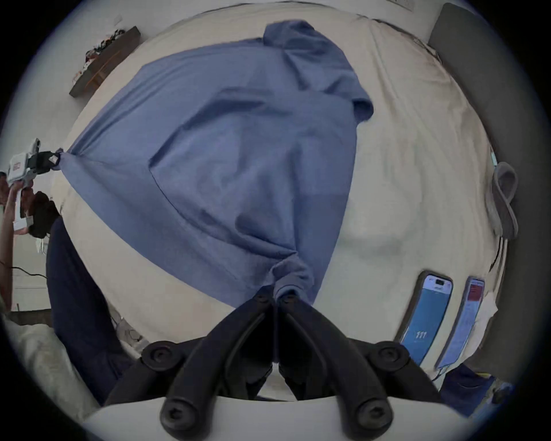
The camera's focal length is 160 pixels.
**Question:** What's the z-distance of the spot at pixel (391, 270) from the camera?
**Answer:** approx. 14.0 cm

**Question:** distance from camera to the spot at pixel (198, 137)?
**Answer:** approx. 13.5 cm

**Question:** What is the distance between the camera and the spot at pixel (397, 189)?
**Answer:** approx. 14.1 cm

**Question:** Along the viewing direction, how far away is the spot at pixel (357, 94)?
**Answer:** approx. 14.2 cm

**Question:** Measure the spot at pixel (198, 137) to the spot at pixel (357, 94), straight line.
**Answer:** approx. 18.9 cm

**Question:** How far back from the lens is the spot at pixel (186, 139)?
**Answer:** approx. 13.5 cm

